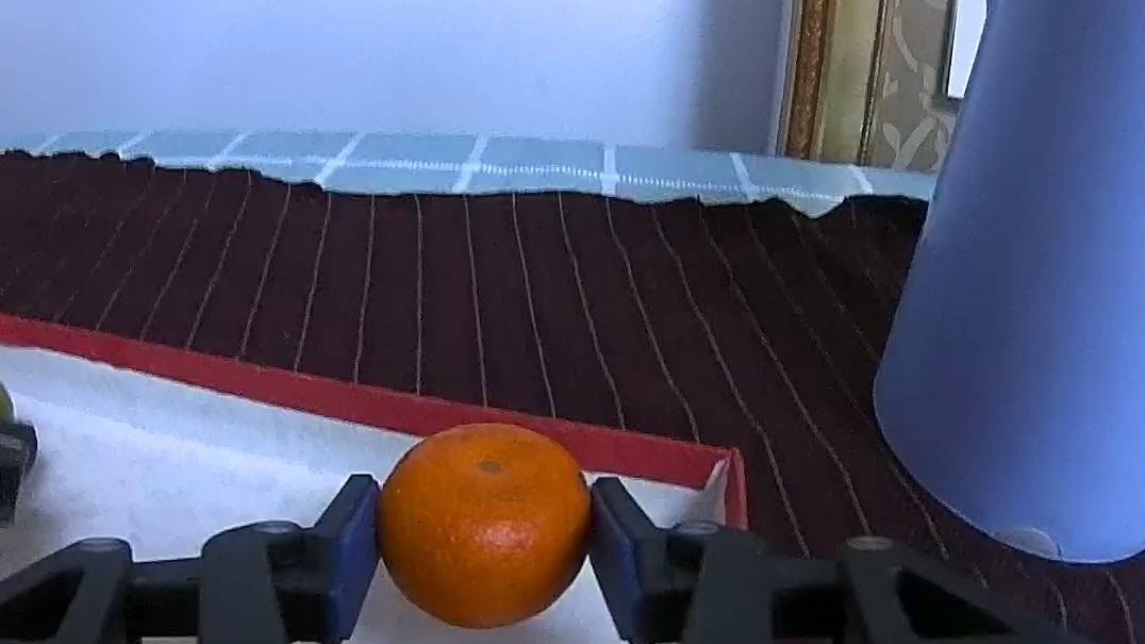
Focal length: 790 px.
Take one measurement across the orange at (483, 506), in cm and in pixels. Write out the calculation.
Real size ~ 3.3 cm
Edge pixels: (483, 425), (483, 627)
Size in pixels = 627 - 425 = 202 px
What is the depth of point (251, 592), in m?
0.08
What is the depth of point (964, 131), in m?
0.23
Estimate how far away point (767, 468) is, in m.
0.25
